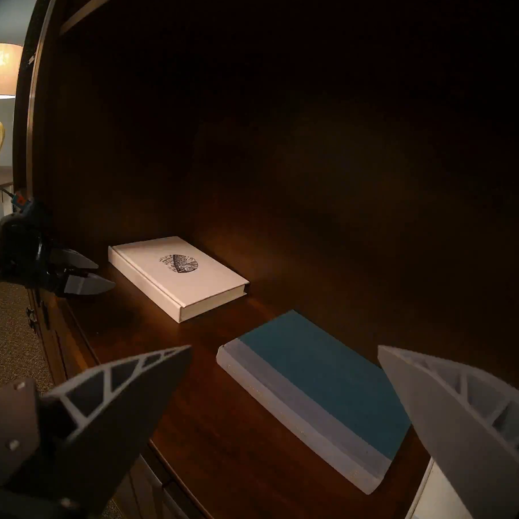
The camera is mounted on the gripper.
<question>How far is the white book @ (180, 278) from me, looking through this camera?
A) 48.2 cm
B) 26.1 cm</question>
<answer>A) 48.2 cm</answer>
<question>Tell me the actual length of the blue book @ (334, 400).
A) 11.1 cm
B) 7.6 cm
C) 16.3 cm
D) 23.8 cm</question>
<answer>D) 23.8 cm</answer>
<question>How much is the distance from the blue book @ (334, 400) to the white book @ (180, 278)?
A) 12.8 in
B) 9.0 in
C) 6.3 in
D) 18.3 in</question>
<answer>A) 12.8 in</answer>
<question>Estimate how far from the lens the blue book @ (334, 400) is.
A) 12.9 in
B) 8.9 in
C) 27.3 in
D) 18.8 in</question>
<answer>A) 12.9 in</answer>
